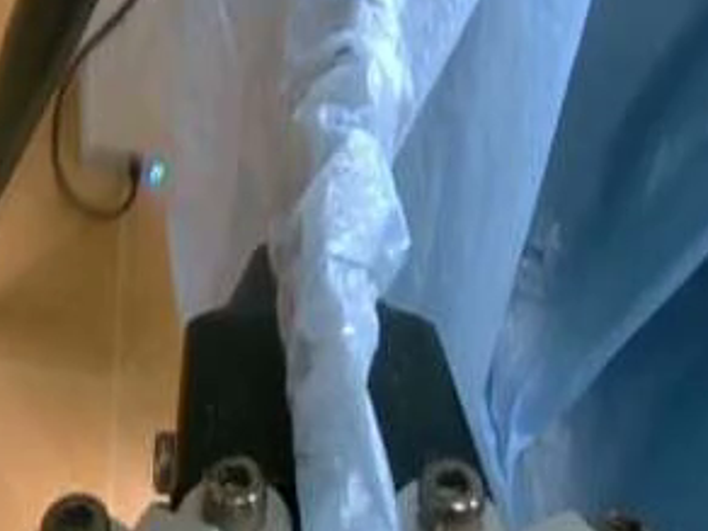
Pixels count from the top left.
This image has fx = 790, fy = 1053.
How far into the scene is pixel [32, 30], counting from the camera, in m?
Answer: About 0.486 meters
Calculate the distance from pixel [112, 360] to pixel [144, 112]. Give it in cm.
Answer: About 23.0 centimeters
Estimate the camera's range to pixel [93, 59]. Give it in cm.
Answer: About 91.3 centimeters
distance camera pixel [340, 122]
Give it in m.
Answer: About 0.108 meters
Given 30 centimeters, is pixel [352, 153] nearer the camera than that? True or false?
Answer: True
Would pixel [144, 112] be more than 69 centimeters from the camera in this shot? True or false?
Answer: True
